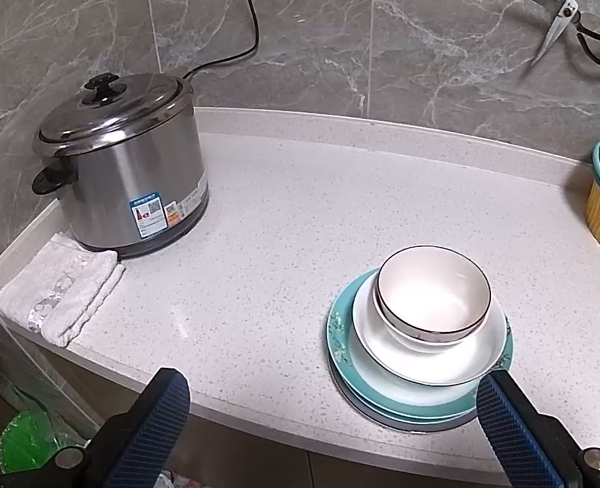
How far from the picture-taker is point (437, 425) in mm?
443

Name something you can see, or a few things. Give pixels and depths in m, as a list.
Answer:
- tabletop (292, 239): 0.743 m
- bowl (433, 298): 0.493 m

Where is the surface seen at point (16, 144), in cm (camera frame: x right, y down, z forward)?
(-56.4, -20.2, 63.9)

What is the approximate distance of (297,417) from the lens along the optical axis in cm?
48.8

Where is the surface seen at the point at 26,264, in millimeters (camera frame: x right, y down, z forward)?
(-564, 34, 691)

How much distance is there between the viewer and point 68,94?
74.0 centimetres

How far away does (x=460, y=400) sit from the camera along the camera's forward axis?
448 mm

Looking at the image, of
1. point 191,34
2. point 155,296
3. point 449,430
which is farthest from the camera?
point 191,34

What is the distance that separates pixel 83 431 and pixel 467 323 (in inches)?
48.82

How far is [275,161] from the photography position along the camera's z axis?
0.955m

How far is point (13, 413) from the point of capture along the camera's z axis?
1253mm

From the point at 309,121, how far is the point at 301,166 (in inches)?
5.41

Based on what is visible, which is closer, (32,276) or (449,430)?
(449,430)

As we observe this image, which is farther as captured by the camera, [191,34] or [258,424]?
[191,34]

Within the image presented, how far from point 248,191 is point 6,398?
4.132 feet

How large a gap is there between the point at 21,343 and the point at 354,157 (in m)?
0.877

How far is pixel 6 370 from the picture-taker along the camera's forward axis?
38.07 inches

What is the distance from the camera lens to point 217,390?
521 mm
